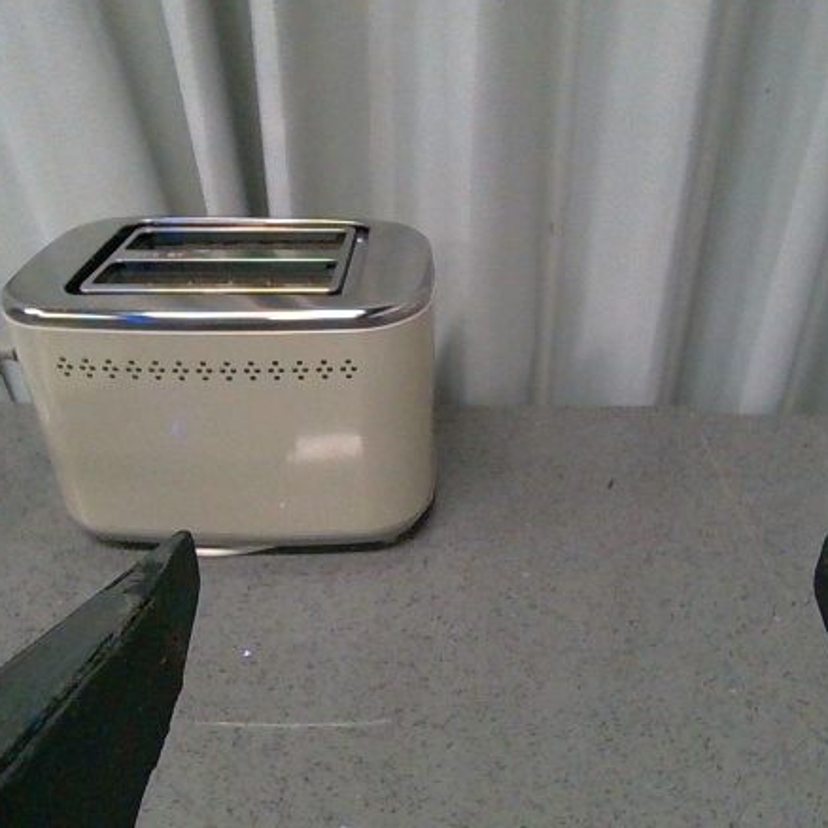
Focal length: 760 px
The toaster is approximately 23.5 centimeters in width.
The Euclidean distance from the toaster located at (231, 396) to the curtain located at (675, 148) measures 35.5 centimeters.
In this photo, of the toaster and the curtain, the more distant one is the curtain.
